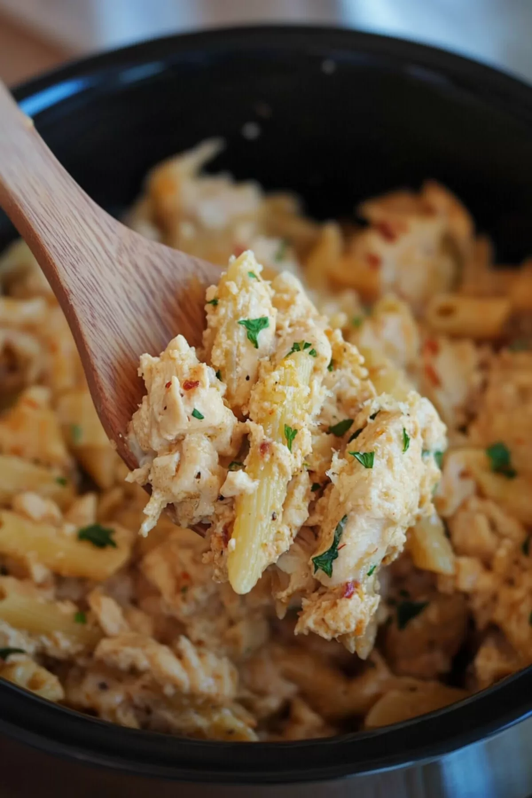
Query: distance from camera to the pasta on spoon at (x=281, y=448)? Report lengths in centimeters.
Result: 23.8 centimeters.
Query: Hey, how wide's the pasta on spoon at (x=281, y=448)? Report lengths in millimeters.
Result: 78 millimeters.
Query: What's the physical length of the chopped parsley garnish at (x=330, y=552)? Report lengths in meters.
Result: 0.013 meters.
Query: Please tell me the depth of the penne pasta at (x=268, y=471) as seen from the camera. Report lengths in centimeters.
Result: 23.9 centimeters.
